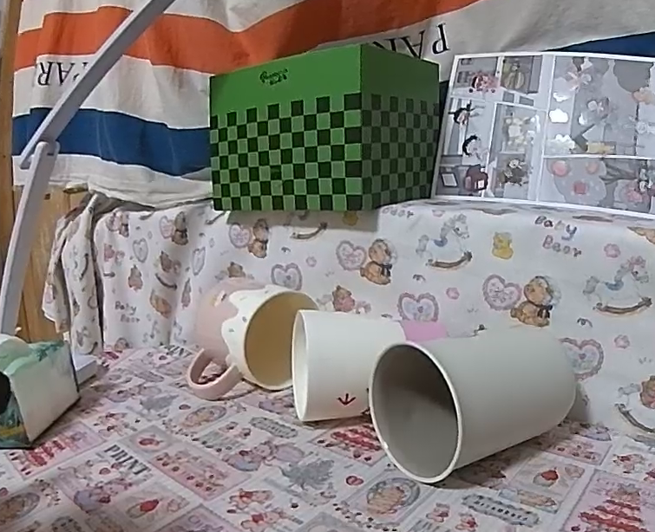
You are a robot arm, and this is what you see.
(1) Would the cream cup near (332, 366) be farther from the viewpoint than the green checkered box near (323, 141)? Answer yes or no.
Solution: No.
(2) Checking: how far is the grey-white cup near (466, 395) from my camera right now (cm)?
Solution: 26.3
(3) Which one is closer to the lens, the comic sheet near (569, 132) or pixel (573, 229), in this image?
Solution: pixel (573, 229)
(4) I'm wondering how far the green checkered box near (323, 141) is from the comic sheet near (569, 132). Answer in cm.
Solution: 21.1
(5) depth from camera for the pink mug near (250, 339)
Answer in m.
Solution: 0.408
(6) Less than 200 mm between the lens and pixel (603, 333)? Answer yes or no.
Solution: No.
